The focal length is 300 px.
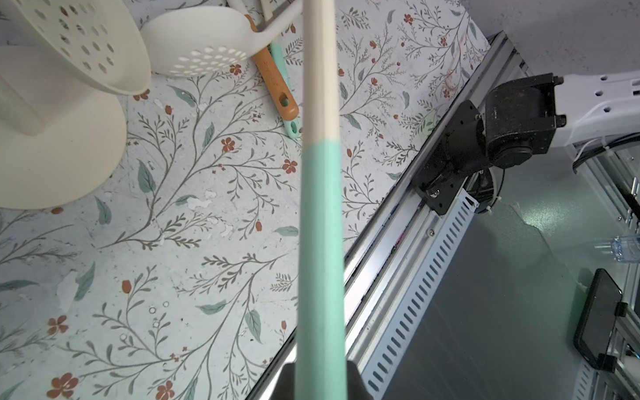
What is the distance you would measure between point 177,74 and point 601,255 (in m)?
0.823

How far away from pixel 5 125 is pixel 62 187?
0.065 m

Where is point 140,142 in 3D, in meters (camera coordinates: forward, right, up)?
(0.301, -0.179, 0.054)

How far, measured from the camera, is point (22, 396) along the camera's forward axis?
0.232 meters

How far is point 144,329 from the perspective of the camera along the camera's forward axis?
0.891ft

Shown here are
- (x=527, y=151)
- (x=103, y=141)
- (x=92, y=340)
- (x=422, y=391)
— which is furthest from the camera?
(x=422, y=391)

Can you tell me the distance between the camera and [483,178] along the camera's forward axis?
460 millimetres

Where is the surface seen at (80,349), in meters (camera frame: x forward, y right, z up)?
(0.251, -0.204, -0.120)

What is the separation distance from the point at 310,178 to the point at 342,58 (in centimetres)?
39.9

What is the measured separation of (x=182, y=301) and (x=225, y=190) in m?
0.112

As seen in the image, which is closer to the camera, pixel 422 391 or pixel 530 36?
pixel 422 391

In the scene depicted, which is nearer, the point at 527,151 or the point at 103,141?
the point at 103,141

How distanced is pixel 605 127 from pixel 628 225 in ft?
1.849

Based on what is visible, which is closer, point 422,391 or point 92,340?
point 92,340

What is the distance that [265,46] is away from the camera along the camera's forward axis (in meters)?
0.348

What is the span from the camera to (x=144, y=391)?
26.2 centimetres

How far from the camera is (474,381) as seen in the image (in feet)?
1.354

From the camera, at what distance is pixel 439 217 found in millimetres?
444

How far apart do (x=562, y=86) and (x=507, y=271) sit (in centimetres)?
28.3

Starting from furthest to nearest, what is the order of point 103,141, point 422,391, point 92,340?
point 422,391
point 103,141
point 92,340

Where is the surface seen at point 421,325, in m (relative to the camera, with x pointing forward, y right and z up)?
(0.396, 0.139, -0.162)

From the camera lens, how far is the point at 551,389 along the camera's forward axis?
1.554ft

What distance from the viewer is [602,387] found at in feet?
1.726
